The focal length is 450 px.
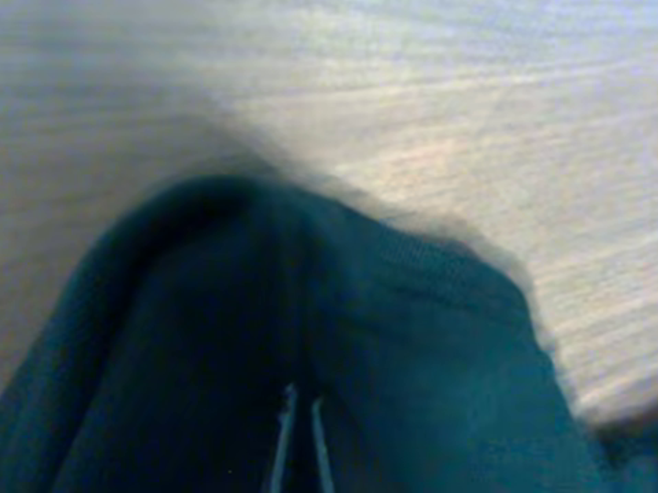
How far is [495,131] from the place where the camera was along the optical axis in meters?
0.140

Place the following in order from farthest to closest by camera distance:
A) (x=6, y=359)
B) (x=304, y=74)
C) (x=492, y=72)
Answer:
(x=492, y=72)
(x=304, y=74)
(x=6, y=359)

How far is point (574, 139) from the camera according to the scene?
0.500ft

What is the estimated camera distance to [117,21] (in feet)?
0.332

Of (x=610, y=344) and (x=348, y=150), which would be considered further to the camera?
(x=610, y=344)

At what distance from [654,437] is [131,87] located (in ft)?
0.586

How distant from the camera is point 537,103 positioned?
0.148 m

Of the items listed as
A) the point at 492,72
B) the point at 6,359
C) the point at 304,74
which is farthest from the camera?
the point at 492,72

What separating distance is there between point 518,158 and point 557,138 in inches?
0.74

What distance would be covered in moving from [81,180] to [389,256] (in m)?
0.075

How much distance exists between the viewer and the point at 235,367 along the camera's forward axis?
0.099 meters

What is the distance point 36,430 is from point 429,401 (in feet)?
0.291

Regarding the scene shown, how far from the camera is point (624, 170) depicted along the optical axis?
0.159 meters

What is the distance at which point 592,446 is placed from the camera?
0.430 ft

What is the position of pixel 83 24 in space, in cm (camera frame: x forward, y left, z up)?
(9.8, 5.7, 5.1)

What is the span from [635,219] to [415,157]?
0.281ft

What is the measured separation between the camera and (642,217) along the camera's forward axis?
0.158 meters

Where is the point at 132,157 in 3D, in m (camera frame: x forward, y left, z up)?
(0.098, 0.045, 0.020)

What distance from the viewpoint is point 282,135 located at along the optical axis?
0.113m

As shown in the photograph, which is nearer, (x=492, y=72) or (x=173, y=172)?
(x=173, y=172)

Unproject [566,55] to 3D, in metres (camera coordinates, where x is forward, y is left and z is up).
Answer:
(0.157, -0.080, 0.065)

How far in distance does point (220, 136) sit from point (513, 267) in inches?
3.56

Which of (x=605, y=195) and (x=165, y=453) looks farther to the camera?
(x=605, y=195)
